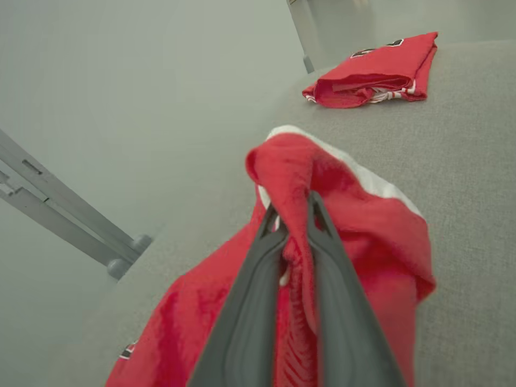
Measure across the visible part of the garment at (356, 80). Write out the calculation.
Real size ≈ 20.6 cm
Endpoints: (303, 92), (430, 65)
Apparent size = √((430 - 303)² + (92 - 65)²) = 130 px
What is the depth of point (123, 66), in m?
0.563
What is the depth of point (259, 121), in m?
0.513
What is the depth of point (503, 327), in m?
0.162
